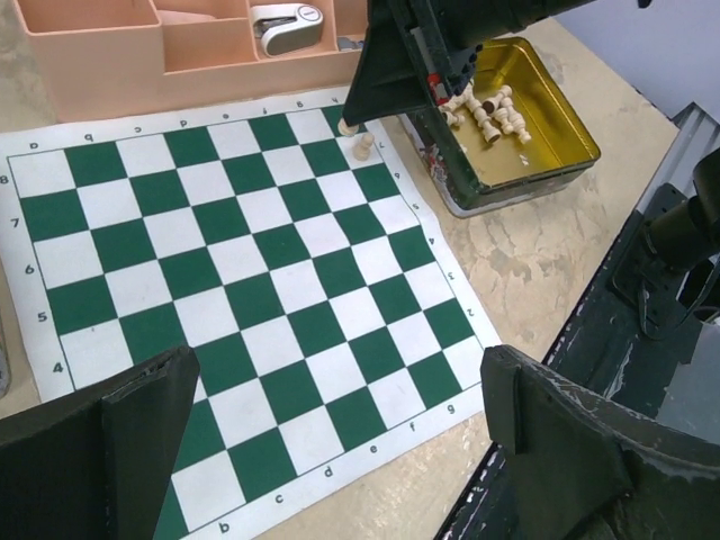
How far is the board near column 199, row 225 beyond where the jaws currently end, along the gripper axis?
~203 mm
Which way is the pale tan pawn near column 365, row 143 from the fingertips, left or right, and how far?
right: 3 mm
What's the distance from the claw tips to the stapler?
~377 mm
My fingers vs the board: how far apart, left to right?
left: 126 mm
